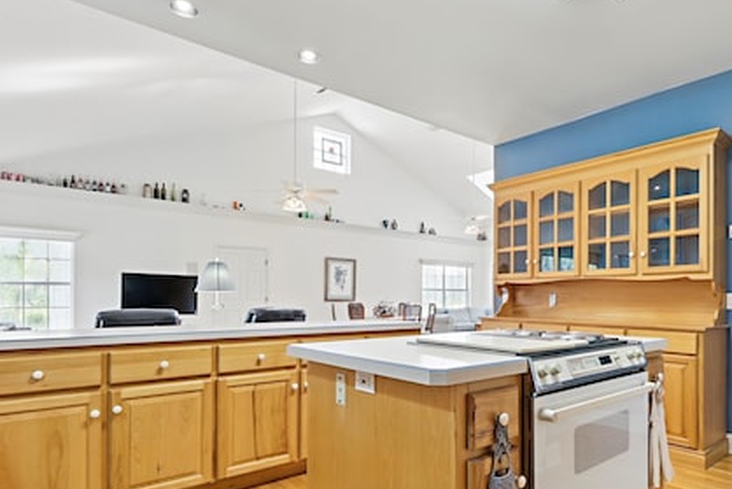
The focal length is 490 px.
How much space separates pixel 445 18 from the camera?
9.54 feet

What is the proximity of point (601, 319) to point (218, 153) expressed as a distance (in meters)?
6.33

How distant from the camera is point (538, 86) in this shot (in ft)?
12.0

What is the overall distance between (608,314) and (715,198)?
119cm

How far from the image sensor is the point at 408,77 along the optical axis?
3687 millimetres

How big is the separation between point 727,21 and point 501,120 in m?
1.89

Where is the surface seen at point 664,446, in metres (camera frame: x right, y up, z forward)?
(1.23, -0.83, 1.78)

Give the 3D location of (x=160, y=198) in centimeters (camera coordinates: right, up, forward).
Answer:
(-282, 59, 744)

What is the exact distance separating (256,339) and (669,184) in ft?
9.56

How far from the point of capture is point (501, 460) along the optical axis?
1.24 m

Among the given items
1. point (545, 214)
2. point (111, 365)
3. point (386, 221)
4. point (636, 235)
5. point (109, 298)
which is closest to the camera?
point (111, 365)

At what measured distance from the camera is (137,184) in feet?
24.3

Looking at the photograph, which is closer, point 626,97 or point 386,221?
point 626,97

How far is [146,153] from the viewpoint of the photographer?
24.6 feet

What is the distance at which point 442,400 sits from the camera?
1.21 meters

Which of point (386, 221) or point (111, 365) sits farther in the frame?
point (386, 221)

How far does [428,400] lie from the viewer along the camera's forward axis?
4.14 ft

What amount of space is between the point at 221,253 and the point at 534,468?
7003 millimetres

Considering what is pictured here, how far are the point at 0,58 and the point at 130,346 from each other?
9.21 feet

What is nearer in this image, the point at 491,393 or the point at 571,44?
the point at 491,393

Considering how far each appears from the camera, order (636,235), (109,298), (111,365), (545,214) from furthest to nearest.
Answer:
(109,298), (545,214), (636,235), (111,365)

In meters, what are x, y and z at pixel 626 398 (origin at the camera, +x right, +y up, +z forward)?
(0.93, -0.55, 1.57)

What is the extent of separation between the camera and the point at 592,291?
389cm
